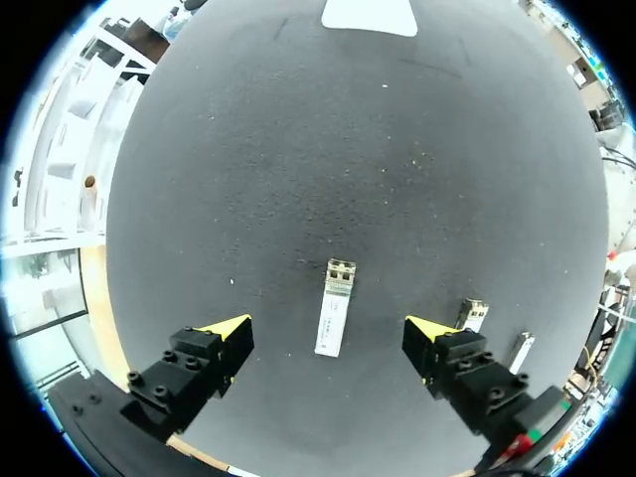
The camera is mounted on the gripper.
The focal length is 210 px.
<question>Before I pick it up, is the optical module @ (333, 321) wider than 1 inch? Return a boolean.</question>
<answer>false</answer>
